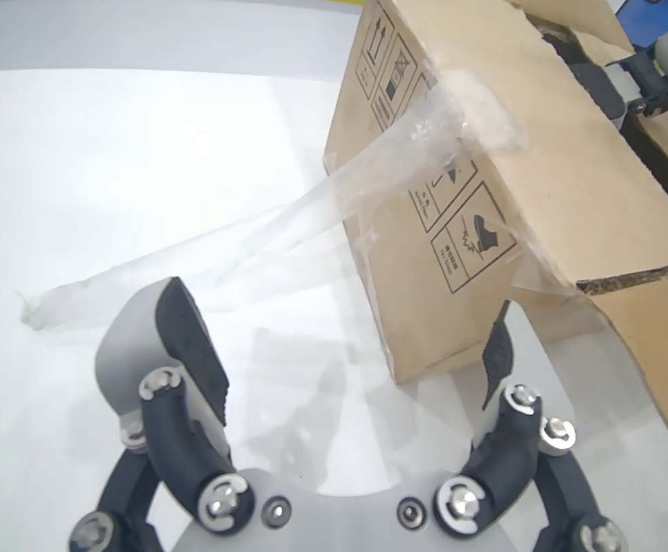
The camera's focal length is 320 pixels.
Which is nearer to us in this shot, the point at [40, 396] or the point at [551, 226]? point at [551, 226]
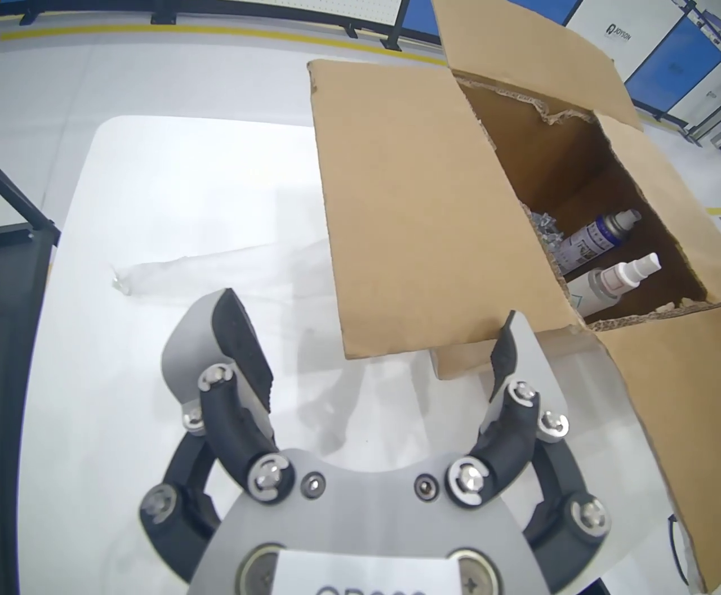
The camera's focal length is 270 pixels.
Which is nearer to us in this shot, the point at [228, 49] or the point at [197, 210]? point at [197, 210]
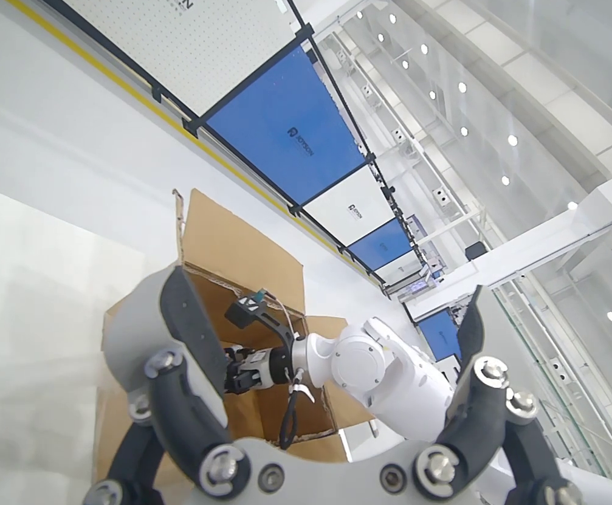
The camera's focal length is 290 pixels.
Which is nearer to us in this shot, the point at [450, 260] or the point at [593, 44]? point at [593, 44]
